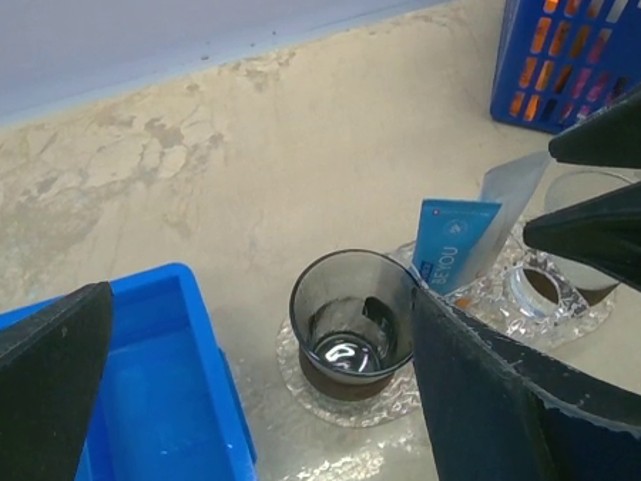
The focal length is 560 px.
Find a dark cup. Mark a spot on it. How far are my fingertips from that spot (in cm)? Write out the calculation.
Where the fingertips would meet: pixel (258, 299), depth ~ 14.8 cm
Dark cup: pixel (352, 299), depth ~ 38.3 cm
Ahead = object depth - fingertip depth = 38.3 - 14.8 = 23.5 cm
Right of the fingertips ~ 5.1 cm
Down from the fingertips ~ 3.9 cm
Distance = sqrt(ahead**2 + right**2 + down**2) = sqrt(23.5**2 + 5.1**2 + 3.9**2) = 24.4 cm
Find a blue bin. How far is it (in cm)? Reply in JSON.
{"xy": [576, 47], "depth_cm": 46.7}
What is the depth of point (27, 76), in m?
0.58
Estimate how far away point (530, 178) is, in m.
0.33
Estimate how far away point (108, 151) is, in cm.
54.9
